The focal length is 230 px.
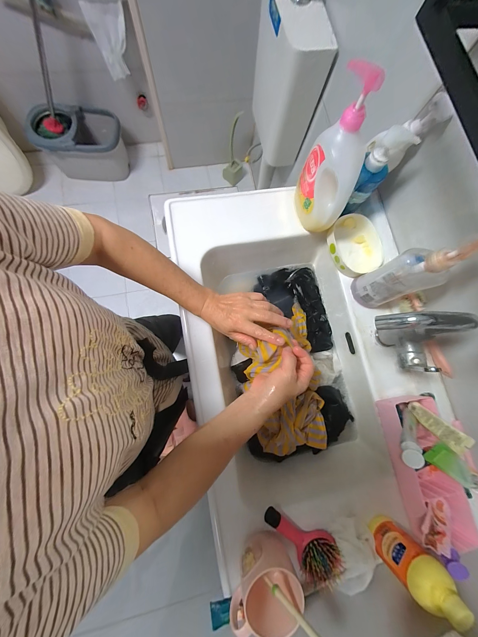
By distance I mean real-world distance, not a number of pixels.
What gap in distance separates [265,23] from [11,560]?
1.095 metres

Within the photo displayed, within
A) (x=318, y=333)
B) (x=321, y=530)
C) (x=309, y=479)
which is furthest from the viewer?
(x=318, y=333)

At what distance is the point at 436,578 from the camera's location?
32.0 cm

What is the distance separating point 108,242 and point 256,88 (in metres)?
0.916

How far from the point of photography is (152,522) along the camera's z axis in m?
0.268

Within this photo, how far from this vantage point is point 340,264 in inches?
20.14

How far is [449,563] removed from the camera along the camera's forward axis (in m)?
0.336

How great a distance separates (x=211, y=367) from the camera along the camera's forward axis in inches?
18.21

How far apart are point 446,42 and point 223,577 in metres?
0.888

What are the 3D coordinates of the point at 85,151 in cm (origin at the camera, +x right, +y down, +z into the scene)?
(-85.2, -92.3, 126.0)

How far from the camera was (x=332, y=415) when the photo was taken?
0.522 m

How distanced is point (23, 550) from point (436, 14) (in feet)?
2.184

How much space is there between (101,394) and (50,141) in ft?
5.600

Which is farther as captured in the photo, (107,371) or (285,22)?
(285,22)

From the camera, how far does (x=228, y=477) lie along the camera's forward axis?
1.709ft

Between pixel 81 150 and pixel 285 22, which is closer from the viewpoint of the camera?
pixel 285 22

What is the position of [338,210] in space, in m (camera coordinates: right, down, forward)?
(0.195, -0.212, 0.447)

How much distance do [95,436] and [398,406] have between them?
53.3 centimetres

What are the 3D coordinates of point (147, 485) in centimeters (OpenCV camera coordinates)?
(-11.9, 21.8, 29.7)

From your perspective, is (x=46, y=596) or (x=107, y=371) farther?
(x=107, y=371)

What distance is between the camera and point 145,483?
0.986 feet

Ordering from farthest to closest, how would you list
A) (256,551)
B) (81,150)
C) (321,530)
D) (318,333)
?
(81,150)
(318,333)
(321,530)
(256,551)

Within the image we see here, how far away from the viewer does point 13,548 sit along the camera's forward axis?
143 millimetres
